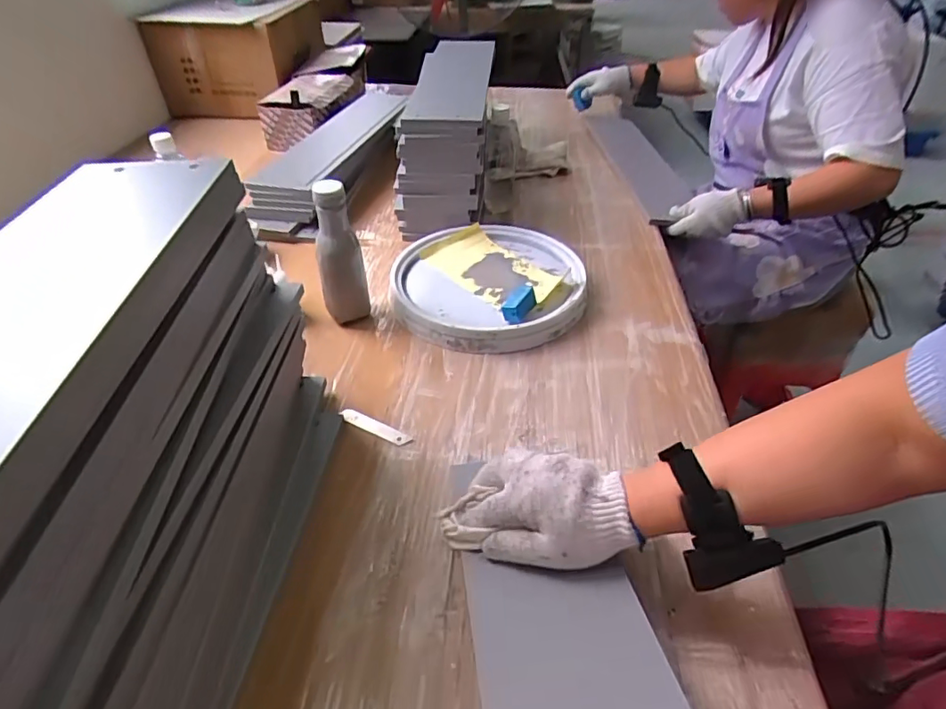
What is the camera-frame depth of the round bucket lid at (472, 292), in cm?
83.7
